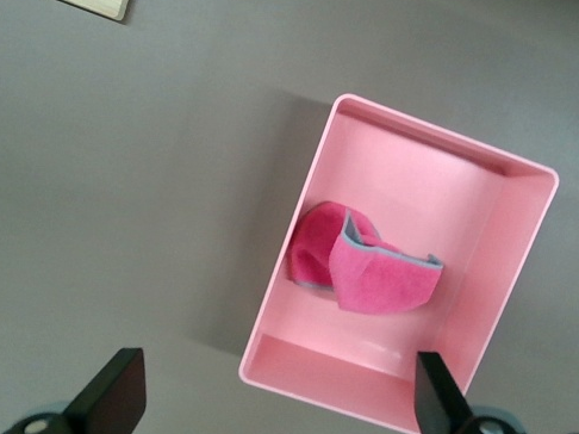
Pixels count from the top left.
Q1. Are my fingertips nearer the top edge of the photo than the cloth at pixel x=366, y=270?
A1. No.

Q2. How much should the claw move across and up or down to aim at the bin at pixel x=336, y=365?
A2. In the wrist camera view, aligning the jaws with the bin at pixel x=336, y=365 takes a move of 0.041 meters right and 0.201 meters down.

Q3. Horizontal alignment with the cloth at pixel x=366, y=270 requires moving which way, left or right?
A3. Measured against the claw, the cloth at pixel x=366, y=270 lies right.

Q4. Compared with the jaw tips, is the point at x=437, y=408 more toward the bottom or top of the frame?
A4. The point at x=437, y=408 is closer to the bottom edge than the jaw tips.

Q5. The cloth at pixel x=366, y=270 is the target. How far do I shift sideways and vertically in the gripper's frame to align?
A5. The alignment correction needed for the cloth at pixel x=366, y=270 in gripper coordinates is 0.068 meters right and 0.058 meters down.

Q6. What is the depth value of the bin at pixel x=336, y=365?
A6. In this image, the depth of the bin at pixel x=336, y=365 is roughly 0.574 meters.

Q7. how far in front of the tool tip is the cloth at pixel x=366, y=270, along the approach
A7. The fingertips would come level with the cloth at pixel x=366, y=270 after a forward move of 0.320 meters.

